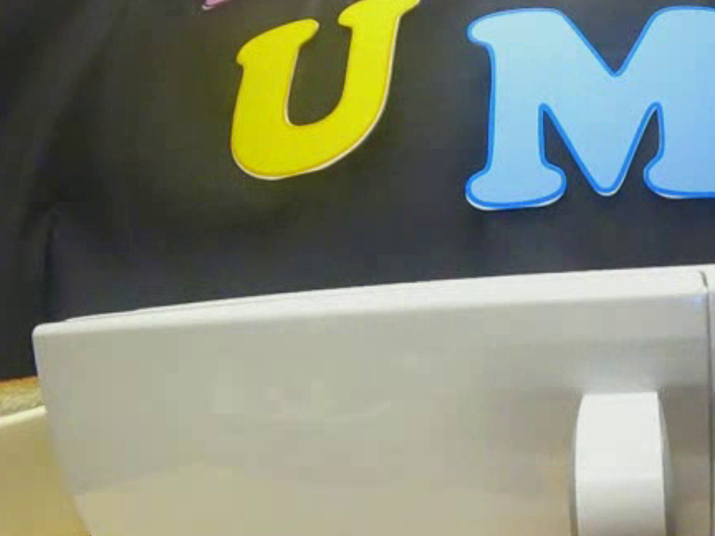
Q: As seen in the photo, which lies farther from the camera: point [654, 412] or point [411, 234]?
A: Point [411, 234] is the farther one.
Q: the camera and the upright white door handle near [623, 503] less than 0.06 m apart?
A: no
Q: How far is point [403, 465] from where the picture was taken?
A: The depth is 0.135 m.
Q: which one closer to camera, point [613, 244] or point [217, 272]?
A: I'd say point [613, 244].
